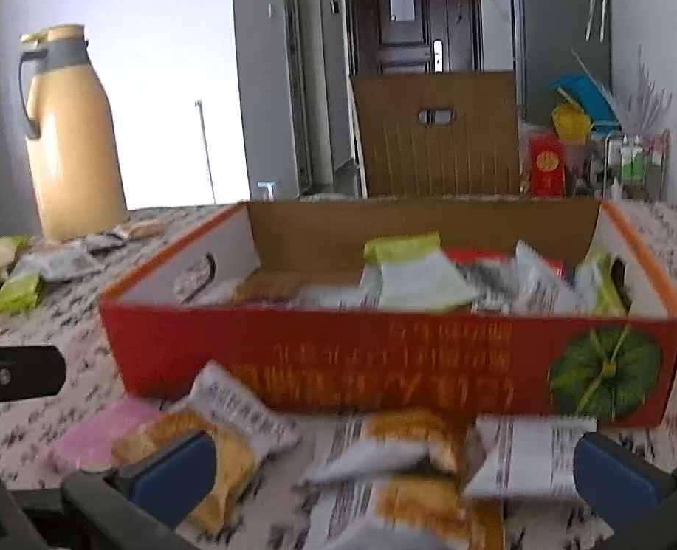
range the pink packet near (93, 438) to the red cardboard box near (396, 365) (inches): 6.4
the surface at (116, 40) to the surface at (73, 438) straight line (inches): 123.1
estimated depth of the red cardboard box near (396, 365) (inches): 10.5
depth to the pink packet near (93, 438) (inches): 10.2
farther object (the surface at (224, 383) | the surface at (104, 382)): surface at (104, 382)
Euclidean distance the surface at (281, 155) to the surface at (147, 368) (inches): 126.5
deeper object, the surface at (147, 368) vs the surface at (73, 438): surface at (147, 368)
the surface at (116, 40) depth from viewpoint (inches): 109.7
